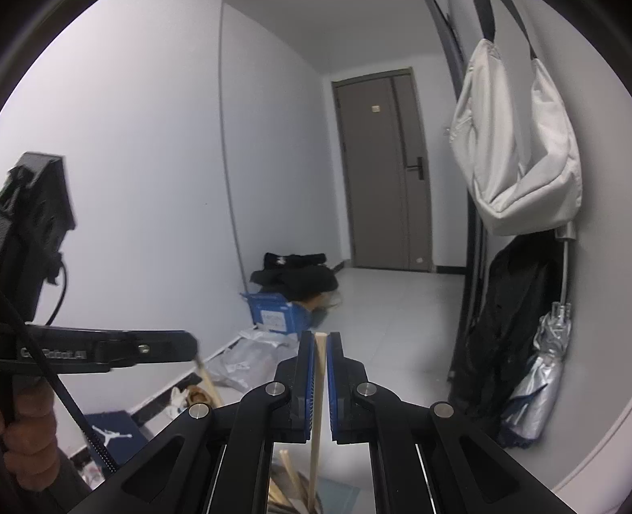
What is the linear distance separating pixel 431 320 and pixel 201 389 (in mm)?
1368

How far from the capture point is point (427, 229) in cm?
217.8

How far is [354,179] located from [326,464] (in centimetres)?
236.2

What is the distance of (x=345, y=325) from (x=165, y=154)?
1411 millimetres

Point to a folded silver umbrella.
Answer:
(536, 370)

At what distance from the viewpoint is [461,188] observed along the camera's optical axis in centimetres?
190.4

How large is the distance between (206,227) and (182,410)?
86.9cm

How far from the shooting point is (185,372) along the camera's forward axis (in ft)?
3.345

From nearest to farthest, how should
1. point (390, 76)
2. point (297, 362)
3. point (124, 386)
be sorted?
point (297, 362), point (124, 386), point (390, 76)

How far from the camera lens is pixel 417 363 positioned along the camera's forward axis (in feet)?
3.514

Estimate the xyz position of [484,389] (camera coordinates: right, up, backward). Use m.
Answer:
(0.275, -0.209, -0.293)

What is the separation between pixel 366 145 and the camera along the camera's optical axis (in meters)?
2.261

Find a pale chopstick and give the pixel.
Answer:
(318, 390)

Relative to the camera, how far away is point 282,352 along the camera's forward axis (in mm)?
1156

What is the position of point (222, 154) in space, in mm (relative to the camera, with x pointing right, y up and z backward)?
(-519, 574, -1235)

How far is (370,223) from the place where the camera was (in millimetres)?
2473

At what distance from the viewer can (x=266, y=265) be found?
1.533 metres

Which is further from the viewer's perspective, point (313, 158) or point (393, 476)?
point (313, 158)

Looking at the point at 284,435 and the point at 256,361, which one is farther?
the point at 256,361
